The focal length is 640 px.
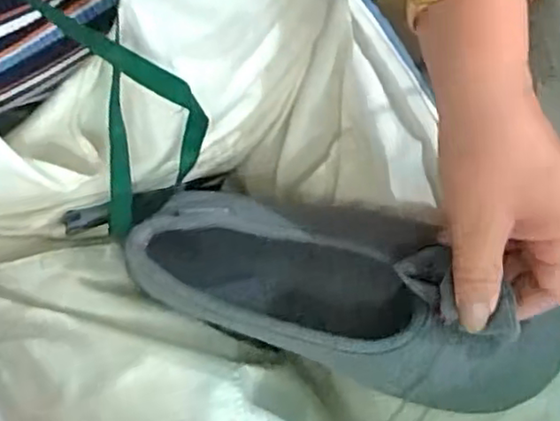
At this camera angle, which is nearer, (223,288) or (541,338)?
(541,338)

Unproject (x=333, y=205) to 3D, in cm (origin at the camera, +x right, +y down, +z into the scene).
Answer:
(3.3, -0.3, 38.7)

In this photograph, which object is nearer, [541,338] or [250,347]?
[541,338]

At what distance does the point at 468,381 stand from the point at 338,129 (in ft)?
0.57

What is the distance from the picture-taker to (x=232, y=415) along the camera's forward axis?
0.34m

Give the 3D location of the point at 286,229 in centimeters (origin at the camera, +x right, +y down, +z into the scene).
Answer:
(0.4, 1.1, 35.5)

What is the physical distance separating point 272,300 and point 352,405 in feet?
0.34

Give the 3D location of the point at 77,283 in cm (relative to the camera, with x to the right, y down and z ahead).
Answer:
(-10.8, 4.0, 36.0)

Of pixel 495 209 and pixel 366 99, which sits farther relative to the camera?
pixel 366 99

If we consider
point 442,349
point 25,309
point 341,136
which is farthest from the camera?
point 341,136

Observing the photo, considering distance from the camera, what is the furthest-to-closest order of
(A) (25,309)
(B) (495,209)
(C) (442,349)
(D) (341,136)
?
(D) (341,136)
(A) (25,309)
(C) (442,349)
(B) (495,209)

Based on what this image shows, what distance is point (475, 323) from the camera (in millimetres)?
313

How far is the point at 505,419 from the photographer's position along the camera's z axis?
0.34m

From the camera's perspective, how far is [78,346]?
0.35m

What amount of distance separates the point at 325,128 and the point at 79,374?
0.661 ft

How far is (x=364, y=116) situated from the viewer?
15.75 inches

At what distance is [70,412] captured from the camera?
0.34 metres

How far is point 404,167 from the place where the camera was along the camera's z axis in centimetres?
39.2

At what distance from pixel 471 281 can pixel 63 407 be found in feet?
0.72

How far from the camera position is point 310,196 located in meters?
0.39

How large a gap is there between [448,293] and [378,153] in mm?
110

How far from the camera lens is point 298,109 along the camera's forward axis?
40.5cm
